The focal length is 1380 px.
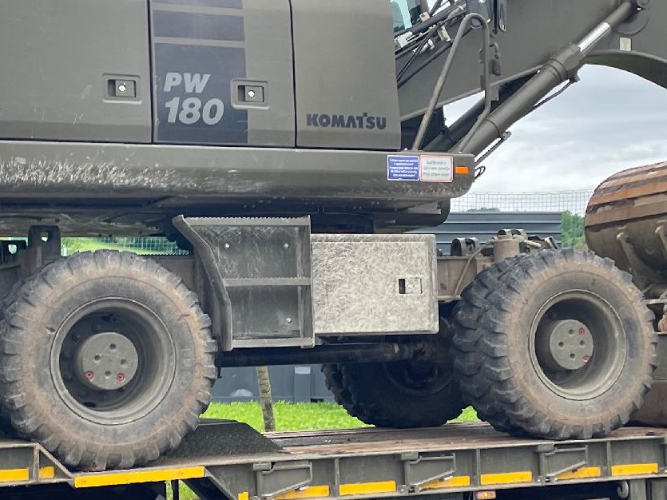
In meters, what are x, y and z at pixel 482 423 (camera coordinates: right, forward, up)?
(1.19, 11.08, -1.40)

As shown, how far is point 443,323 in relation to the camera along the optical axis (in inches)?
354

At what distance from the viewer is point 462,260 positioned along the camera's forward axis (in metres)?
8.73

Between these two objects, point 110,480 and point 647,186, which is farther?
point 647,186

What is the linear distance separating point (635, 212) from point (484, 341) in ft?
6.62

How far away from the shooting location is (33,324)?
689cm

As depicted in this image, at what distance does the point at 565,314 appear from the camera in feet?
28.3

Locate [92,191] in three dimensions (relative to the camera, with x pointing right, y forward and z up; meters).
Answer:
(-1.30, 7.38, 0.32)

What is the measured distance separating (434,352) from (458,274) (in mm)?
928

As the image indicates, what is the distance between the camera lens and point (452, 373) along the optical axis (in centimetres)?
892

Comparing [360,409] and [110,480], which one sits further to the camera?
[360,409]

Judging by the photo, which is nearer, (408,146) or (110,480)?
(110,480)

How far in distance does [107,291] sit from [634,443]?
3.41m

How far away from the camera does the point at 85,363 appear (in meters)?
7.13

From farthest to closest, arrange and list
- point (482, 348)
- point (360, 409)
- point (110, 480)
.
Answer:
point (360, 409)
point (482, 348)
point (110, 480)

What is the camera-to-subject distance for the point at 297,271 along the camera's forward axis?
797cm

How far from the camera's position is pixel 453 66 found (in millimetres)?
8687

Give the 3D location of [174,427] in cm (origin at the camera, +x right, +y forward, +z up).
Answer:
(-83, 719, -93)

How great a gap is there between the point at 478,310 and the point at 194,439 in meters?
1.87

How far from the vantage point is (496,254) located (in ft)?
28.8

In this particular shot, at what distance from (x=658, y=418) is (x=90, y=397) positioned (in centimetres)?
404

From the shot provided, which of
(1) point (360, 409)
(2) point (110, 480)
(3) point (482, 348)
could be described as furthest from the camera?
(1) point (360, 409)

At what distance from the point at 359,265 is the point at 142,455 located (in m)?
1.85
